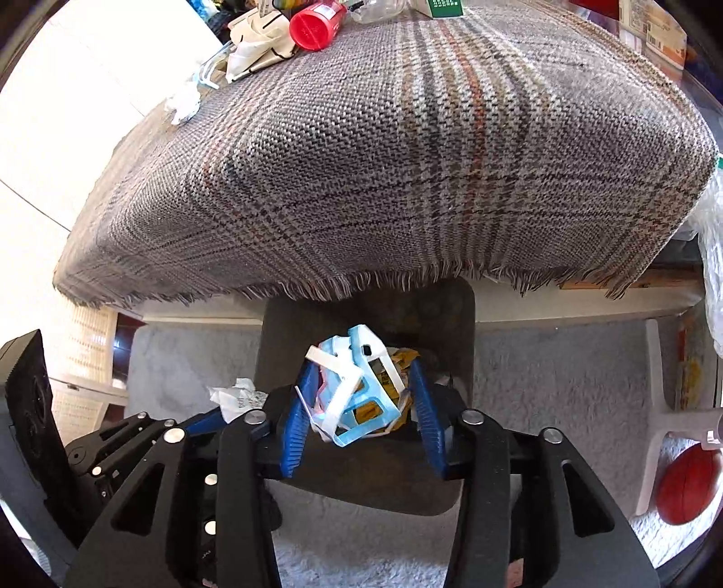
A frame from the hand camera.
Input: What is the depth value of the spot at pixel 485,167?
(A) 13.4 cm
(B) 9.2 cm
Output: B
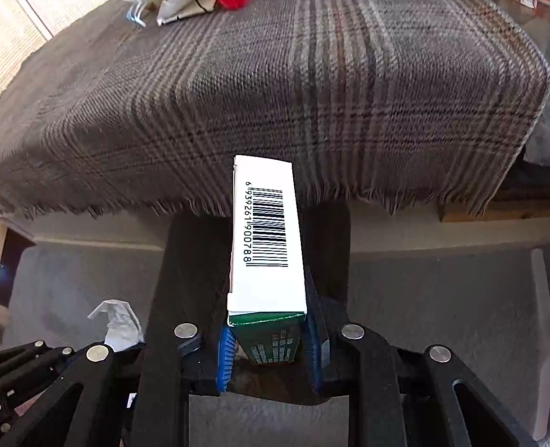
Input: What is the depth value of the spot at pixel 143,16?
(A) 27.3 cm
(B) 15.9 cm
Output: A
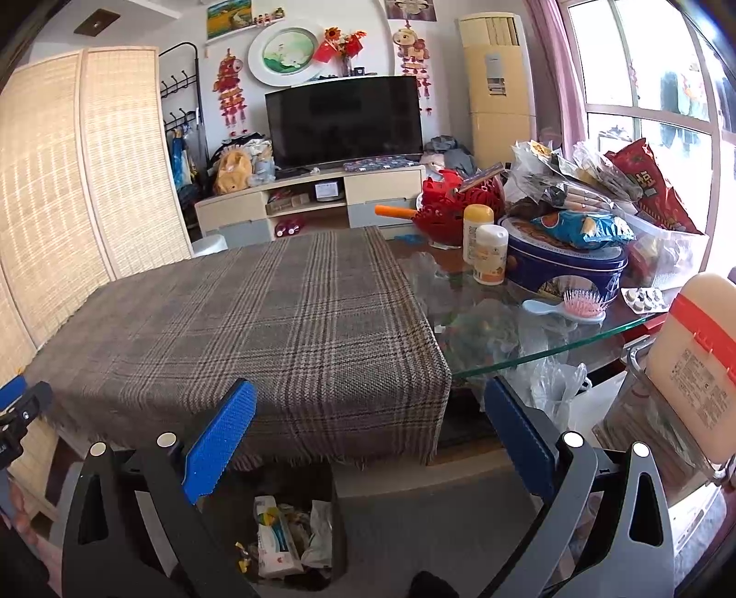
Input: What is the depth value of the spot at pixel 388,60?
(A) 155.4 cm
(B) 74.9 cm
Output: A
